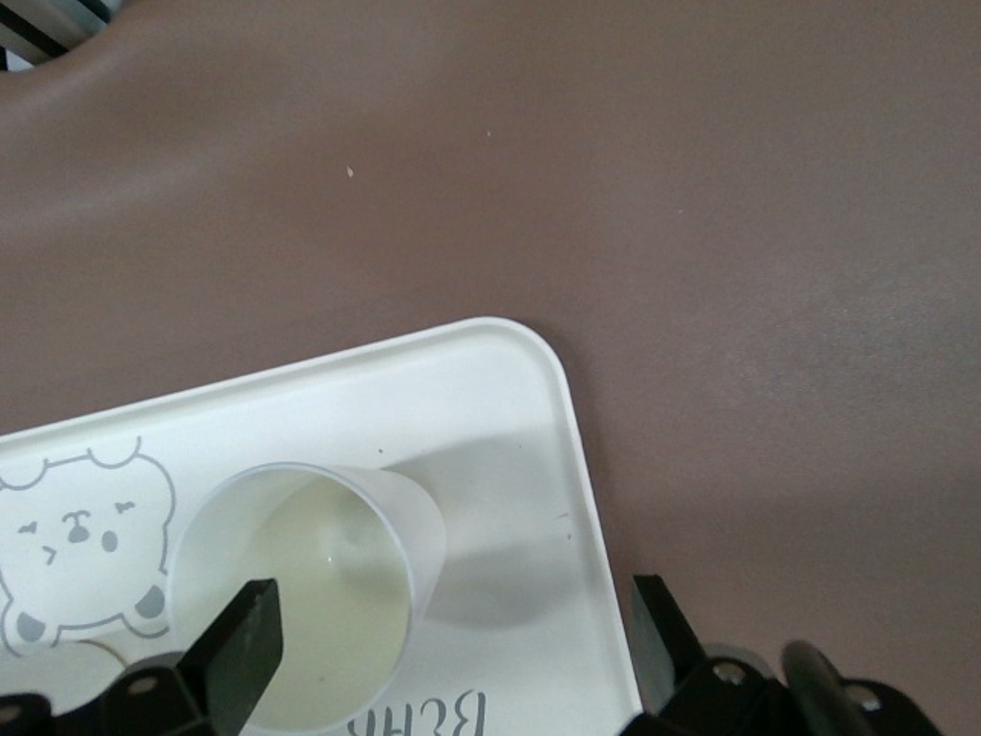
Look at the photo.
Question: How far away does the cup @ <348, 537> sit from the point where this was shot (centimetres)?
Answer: 25.1

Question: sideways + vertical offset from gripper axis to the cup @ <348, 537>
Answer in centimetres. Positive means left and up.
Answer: (5.0, -2.1)

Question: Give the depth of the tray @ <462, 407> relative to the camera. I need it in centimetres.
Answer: 24.7

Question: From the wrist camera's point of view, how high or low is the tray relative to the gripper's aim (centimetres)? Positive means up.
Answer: 3.5

